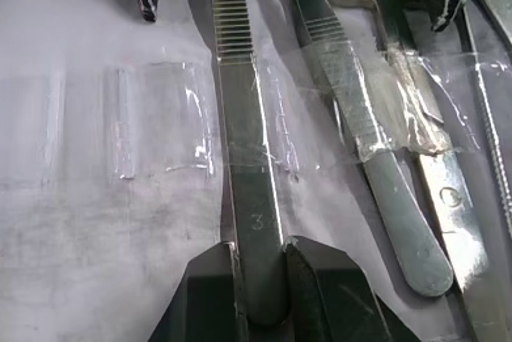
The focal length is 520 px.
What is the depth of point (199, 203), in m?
0.112
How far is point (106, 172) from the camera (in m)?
0.115
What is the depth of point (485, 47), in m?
0.136
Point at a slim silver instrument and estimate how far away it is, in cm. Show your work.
Pixel: (246, 155)
Endpoints: (222, 113), (264, 109)
Apparent size = √((264 - 222)² + (113 - 109)²) = 42 px
Real size ≈ 1.0 cm
Depth = focal length · real size / apparent size = 520 · 1.0 / 42 = 12.4 cm
